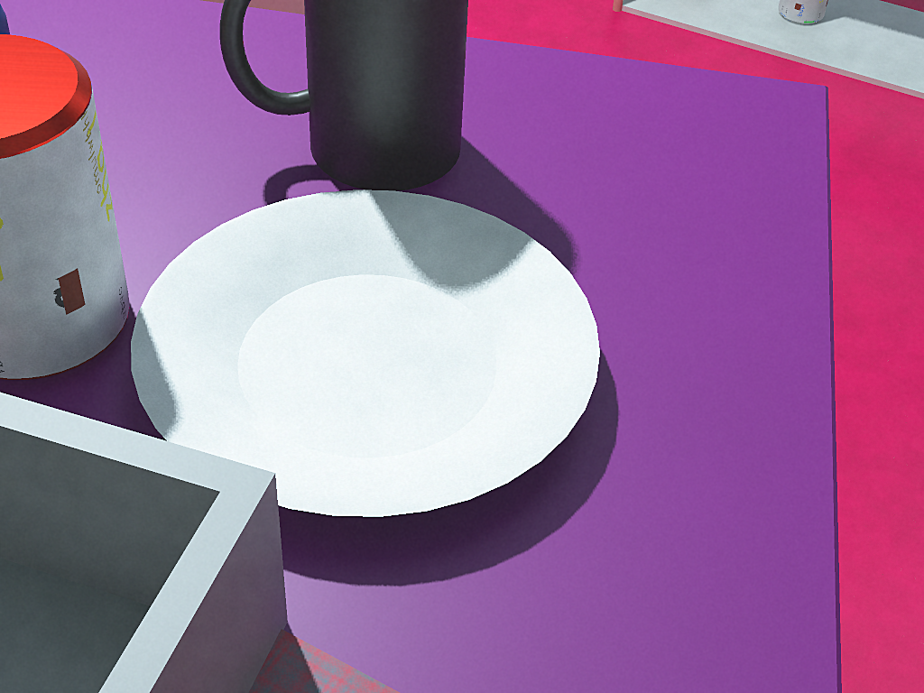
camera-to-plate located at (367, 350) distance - 525 mm
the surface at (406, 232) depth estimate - 565 mm
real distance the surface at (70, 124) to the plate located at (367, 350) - 142 mm
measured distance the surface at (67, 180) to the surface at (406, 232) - 153 mm
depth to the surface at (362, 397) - 507 mm
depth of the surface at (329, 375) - 515 mm
